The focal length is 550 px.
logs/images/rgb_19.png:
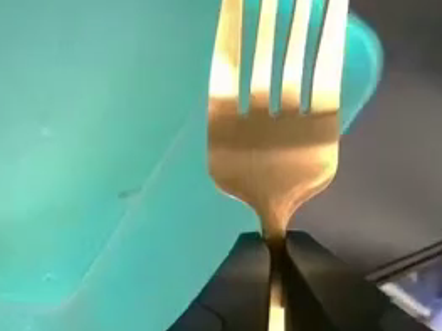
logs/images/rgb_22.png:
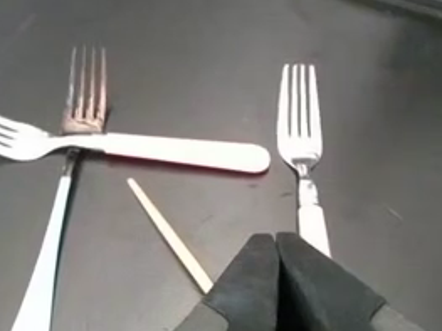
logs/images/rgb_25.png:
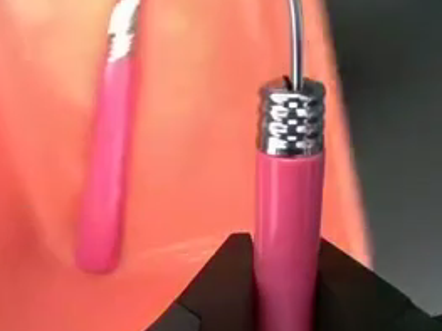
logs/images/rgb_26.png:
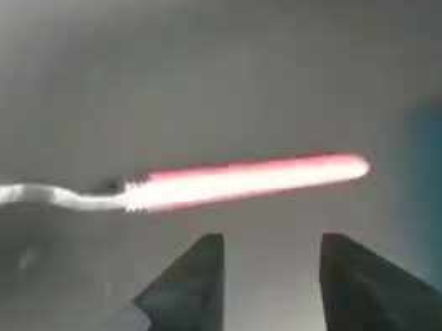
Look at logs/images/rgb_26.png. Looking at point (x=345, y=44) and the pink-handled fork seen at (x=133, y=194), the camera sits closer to the pink-handled fork seen at (x=133, y=194).
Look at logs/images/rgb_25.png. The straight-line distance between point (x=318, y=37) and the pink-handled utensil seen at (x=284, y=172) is 10 centimetres.
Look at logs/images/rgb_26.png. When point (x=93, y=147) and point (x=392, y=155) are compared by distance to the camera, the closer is point (x=93, y=147).
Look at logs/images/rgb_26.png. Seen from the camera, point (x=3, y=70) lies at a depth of 16 centimetres.
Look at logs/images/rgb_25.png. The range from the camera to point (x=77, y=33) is 22 centimetres.
